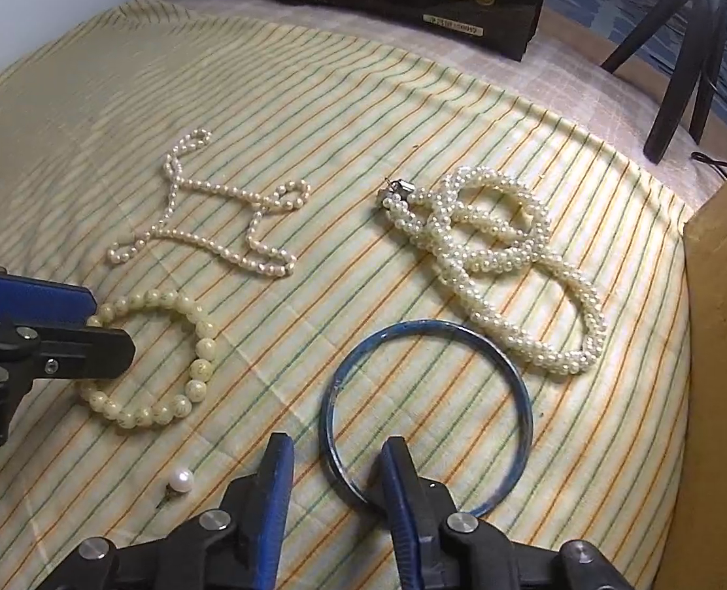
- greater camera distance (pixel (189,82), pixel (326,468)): pixel (189,82)
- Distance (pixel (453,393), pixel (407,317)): 31 mm
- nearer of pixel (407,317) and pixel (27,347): pixel (27,347)
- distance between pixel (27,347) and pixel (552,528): 170 mm
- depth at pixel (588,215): 175 mm
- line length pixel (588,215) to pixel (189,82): 243 mm
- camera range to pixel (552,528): 109 mm
